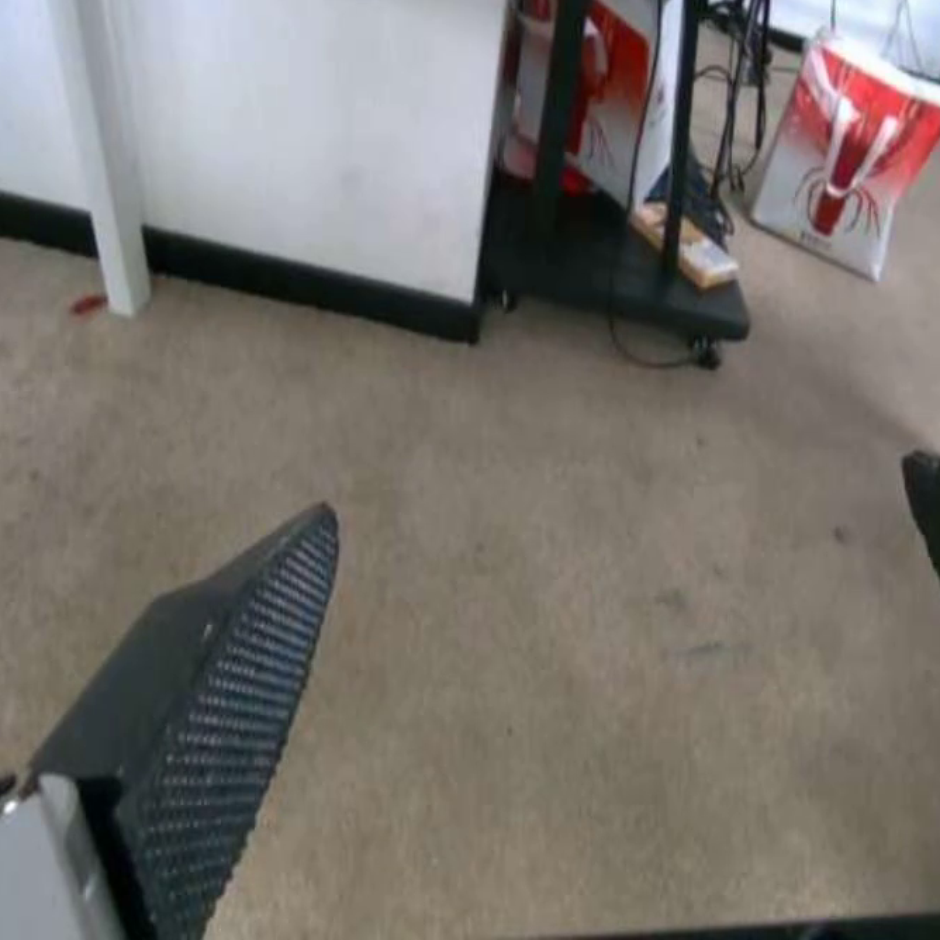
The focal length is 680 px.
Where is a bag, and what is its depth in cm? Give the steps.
Position in the image: (861, 125)
Endpoints: (779, 123), (911, 182)
Size in the image = √((911 − 779)² + (182 − 123)²) = 145 px
True size ≈ 27.2 cm
Depth = focal length × true size / size in the image = 680 × 27.2 / 145 = 127.6 cm
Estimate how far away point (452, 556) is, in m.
0.721
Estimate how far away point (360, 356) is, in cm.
89.3
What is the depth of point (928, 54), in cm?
276.5
